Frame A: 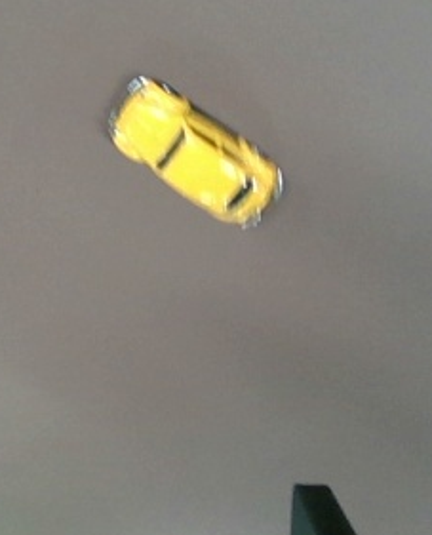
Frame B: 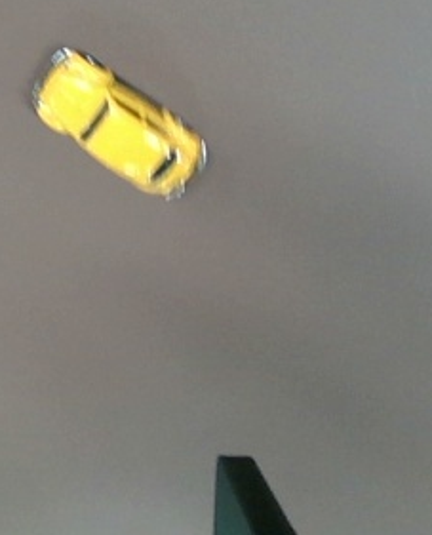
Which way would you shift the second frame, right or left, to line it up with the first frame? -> Right.
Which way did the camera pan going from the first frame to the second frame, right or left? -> Right.
